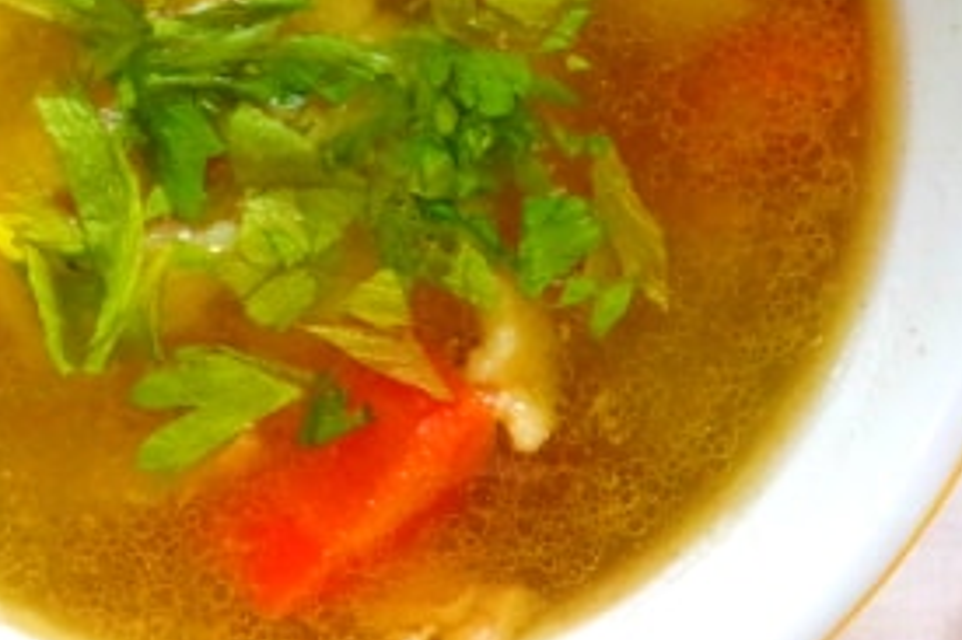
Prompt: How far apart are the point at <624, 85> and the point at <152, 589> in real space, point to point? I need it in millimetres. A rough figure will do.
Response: I get 65 millimetres.

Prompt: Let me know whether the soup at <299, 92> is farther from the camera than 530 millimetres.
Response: no

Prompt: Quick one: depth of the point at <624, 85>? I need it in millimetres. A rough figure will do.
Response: Around 339 millimetres.

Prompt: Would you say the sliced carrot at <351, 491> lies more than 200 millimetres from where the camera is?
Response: yes

